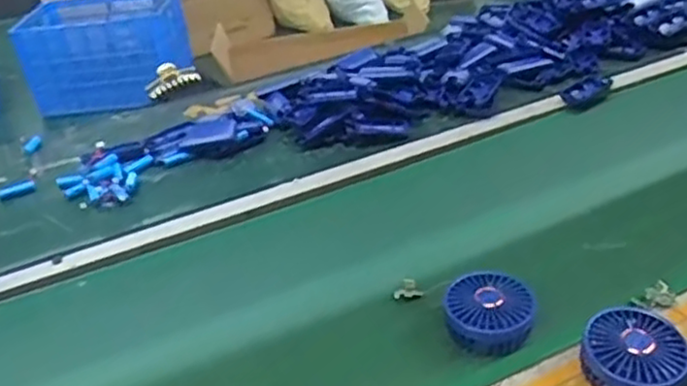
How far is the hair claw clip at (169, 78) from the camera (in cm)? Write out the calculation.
Edges: (144, 89), (194, 67)
Real span ≈ 11.1 cm
Span in the image = √((194 - 144)² + (89 - 67)²) = 55 px
Focal length ≈ 700 px
Distance from the camera = focal length × real span / span in the image = 700 × 11.1 / 55 = 141.3 cm
